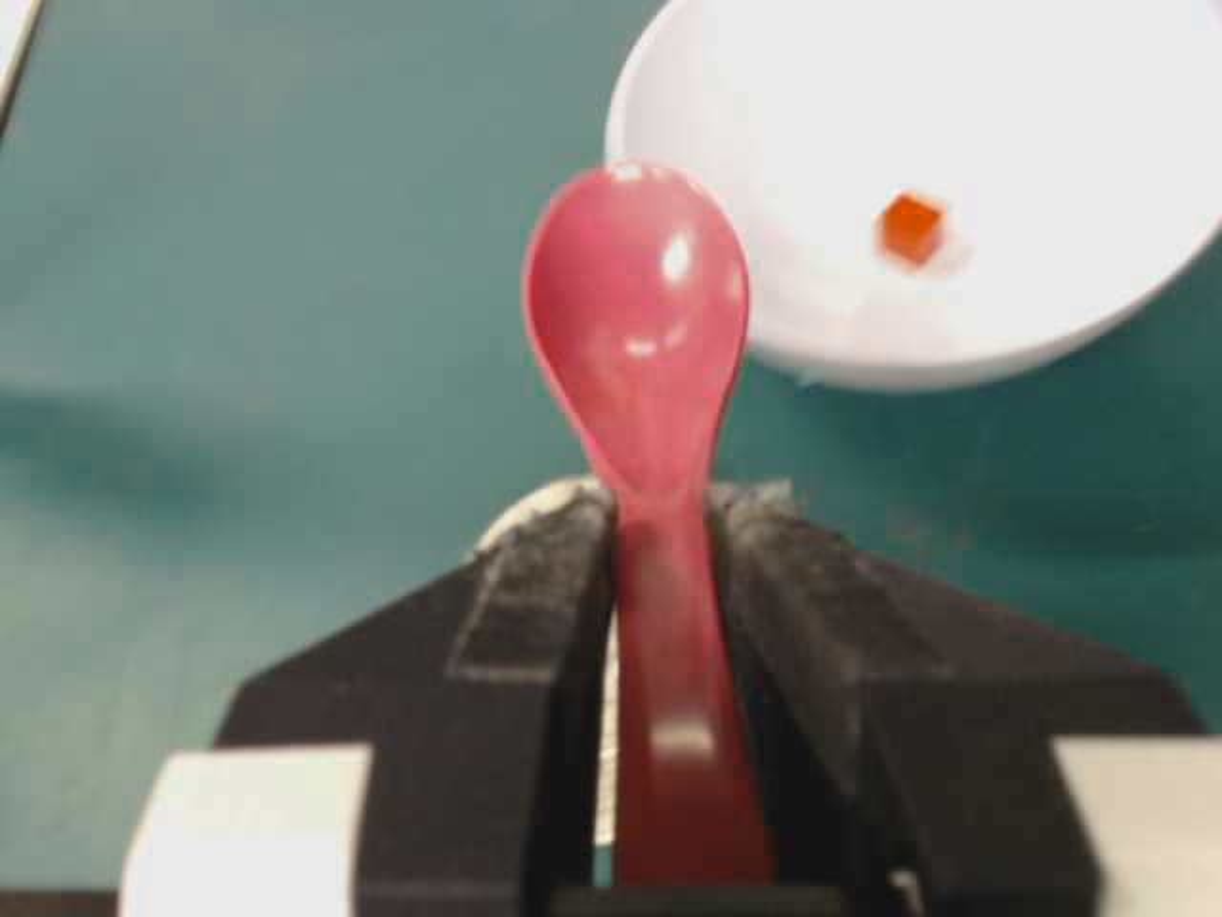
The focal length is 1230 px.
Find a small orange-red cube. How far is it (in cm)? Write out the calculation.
Position in the image: (909, 228)
Edges: (883, 214), (941, 243)
Size in pixels = sqrt((941 - 883)^2 + (243 - 214)^2) = 65 px
Actual size ≈ 1.8 cm
Depth = focal length * actual size / size in pixels = 1230 * 1.8 / 65 = 34.1 cm
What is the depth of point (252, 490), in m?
0.357
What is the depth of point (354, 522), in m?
0.347
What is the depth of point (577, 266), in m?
0.193
